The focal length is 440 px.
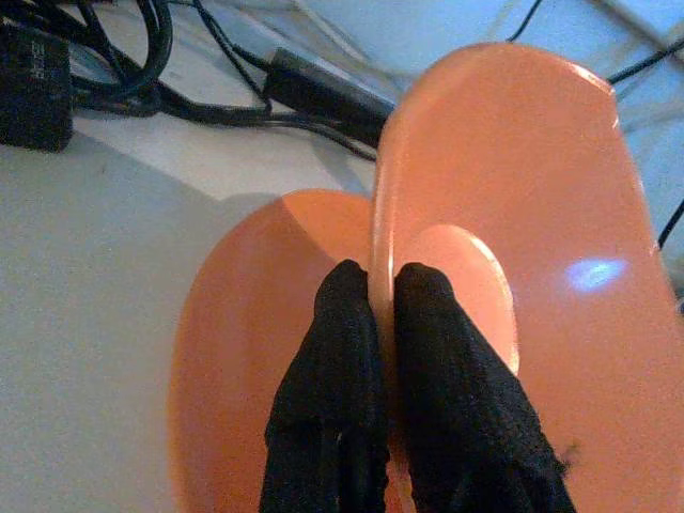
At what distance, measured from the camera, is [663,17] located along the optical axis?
374 mm

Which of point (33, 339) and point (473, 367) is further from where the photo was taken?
point (33, 339)

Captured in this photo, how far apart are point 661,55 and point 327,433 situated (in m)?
0.45

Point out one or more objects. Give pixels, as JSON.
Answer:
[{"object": "plate", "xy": [251, 310]}, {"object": "bowl wall", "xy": [503, 171]}]

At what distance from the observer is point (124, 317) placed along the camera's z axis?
0.501 ft

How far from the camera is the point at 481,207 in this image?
17.9 cm

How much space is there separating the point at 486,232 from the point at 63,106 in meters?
0.20

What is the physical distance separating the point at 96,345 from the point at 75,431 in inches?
1.15

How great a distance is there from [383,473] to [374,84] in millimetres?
429

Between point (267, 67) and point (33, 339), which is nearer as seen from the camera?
point (33, 339)

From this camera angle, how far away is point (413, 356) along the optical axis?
72 mm

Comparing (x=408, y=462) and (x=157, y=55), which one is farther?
(x=157, y=55)

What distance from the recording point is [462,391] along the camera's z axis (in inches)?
2.44

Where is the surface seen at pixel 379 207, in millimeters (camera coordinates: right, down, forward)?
(6, -10, 82)

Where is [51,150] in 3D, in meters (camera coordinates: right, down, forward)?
(-0.135, -0.050, 0.196)

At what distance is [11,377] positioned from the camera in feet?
0.40

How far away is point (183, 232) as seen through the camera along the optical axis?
202mm

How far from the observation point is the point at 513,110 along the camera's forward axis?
14.3cm
